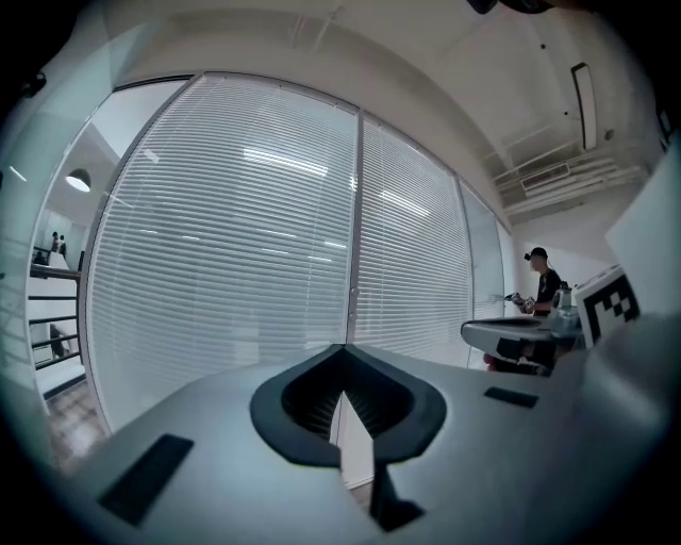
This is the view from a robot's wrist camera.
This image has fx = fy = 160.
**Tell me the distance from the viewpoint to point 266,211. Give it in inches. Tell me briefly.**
Point 266,211 is at a depth of 22.5in.

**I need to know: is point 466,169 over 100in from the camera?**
no

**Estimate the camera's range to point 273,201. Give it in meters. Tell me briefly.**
Point 273,201 lies at roughly 0.586m from the camera.

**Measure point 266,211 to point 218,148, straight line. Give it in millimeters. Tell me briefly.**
A string stretched from point 266,211 to point 218,148 would measure 399mm.

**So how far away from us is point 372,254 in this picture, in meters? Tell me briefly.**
The estimated depth of point 372,254 from the camera is 0.734m.

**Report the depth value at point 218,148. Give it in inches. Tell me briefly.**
Point 218,148 lies at roughly 19.6in from the camera.

